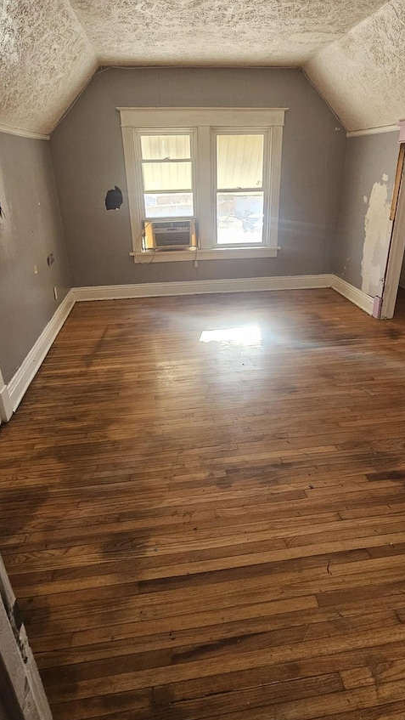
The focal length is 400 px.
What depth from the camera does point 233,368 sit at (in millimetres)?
3408

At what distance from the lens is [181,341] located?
3919 millimetres

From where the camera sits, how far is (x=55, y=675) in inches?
58.4

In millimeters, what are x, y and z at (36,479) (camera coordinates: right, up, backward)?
(-938, -666, -2340)

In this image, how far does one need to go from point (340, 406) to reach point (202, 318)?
6.60 ft

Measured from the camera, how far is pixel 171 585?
1761 mm

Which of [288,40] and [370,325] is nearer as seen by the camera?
[288,40]

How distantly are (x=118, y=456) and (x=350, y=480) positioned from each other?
1349 mm

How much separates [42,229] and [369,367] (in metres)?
3.34

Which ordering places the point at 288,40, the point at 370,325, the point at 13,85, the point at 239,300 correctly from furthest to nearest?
the point at 239,300, the point at 370,325, the point at 288,40, the point at 13,85

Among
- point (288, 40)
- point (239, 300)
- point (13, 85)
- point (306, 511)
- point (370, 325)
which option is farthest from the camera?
point (239, 300)

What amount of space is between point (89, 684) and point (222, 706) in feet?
1.49

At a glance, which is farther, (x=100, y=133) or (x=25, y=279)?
(x=100, y=133)

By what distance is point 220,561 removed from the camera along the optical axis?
1.85m

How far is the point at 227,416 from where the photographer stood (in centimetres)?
280

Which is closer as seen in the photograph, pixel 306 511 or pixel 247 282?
pixel 306 511

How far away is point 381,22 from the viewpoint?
104 inches

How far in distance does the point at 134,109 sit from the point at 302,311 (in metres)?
2.93

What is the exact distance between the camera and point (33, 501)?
7.21 feet

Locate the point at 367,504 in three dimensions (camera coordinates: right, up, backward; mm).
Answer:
(848, -733, -2106)

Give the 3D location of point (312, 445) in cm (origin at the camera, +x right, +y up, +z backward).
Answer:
(69, -52, -252)

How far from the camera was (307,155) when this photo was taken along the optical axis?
469cm

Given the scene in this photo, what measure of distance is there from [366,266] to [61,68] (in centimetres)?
357
